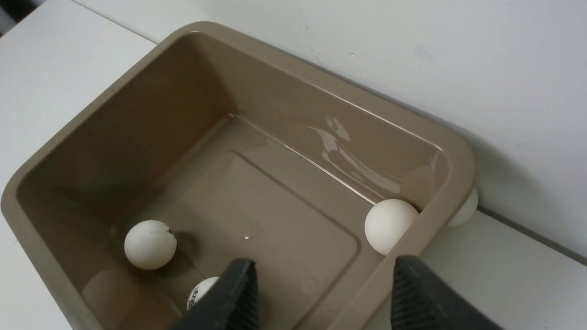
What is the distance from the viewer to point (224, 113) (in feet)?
1.522

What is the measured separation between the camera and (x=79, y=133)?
387 mm

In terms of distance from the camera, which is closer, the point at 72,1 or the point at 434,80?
the point at 434,80

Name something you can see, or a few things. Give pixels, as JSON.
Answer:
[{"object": "hidden ball", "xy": [466, 207]}]

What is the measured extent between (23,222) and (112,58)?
12.26 inches

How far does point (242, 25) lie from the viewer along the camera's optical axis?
0.378 m

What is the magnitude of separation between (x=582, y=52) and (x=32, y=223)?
1.145 ft

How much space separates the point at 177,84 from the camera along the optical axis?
0.423 meters

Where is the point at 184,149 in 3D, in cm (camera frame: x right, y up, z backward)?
(-10.5, 1.5, -45.1)

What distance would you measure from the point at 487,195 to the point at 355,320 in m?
0.149

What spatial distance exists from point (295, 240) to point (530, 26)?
22.8 centimetres

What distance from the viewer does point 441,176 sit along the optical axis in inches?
10.32

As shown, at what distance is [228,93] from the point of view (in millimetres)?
439

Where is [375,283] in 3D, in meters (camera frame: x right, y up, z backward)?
(0.042, -0.060, -0.233)

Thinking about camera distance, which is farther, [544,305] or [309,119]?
[309,119]

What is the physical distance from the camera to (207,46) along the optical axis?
0.402 metres

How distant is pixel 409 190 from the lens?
0.314 meters
